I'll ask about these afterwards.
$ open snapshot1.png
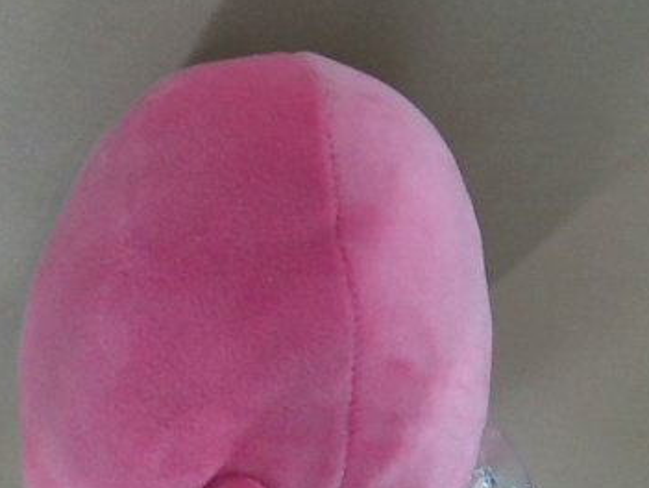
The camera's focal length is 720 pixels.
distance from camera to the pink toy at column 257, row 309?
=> Somewhere near 14.6 cm.
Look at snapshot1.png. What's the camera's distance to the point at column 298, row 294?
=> I'd say 14.7 cm.
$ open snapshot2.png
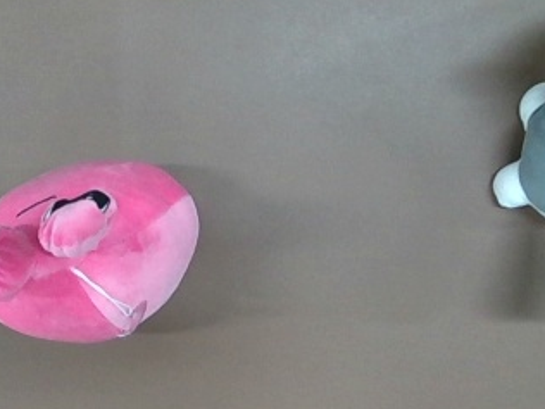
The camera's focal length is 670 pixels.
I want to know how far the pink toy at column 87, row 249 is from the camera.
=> It's about 44.3 cm away.
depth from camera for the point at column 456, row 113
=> 61.8 cm.
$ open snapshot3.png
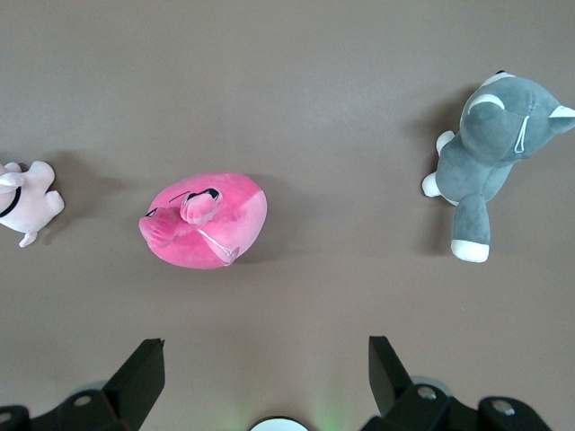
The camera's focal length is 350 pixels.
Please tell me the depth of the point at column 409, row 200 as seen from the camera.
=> About 60.8 cm from the camera.
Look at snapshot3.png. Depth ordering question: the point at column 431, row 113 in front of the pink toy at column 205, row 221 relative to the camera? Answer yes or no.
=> no
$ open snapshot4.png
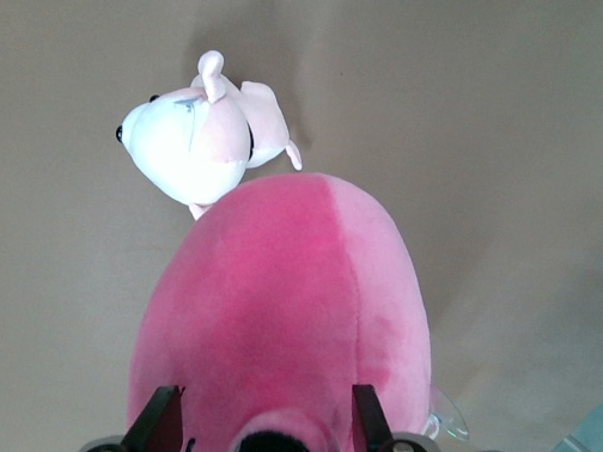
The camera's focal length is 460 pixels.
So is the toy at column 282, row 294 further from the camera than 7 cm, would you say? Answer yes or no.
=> yes
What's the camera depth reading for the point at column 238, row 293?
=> Maybe 17.4 cm.
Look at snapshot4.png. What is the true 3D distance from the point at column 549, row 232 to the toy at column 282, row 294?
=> Looks like 56.8 cm.
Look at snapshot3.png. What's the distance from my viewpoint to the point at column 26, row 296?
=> Around 65.6 cm.
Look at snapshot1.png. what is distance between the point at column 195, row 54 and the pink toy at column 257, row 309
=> They're about 14.4 cm apart.
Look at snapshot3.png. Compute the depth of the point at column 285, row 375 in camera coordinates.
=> Close to 67.6 cm.
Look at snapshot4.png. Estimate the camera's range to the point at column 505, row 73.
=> The camera is 53.3 cm from the point at column 505, row 73.
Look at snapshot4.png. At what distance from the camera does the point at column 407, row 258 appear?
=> I'd estimate 20.5 cm.
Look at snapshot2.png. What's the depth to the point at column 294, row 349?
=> Looks like 64.0 cm.
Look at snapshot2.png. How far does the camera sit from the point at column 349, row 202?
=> Somewhere near 62.5 cm.
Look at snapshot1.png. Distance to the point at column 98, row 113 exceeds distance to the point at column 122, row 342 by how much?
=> It's 12.5 cm farther away.
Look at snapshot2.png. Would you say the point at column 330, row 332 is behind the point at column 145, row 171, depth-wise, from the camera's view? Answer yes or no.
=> yes
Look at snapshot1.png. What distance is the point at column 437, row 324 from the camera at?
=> The point at column 437, row 324 sits about 16.0 cm away.
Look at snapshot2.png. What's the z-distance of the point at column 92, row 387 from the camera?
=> 63.9 cm, roughly.
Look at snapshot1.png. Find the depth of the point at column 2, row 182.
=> Around 28.0 cm.
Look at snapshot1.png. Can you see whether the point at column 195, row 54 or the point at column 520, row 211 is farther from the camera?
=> the point at column 520, row 211
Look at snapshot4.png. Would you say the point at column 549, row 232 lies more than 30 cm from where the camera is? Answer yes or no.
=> yes
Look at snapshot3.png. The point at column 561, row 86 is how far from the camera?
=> Roughly 56.7 cm from the viewpoint.
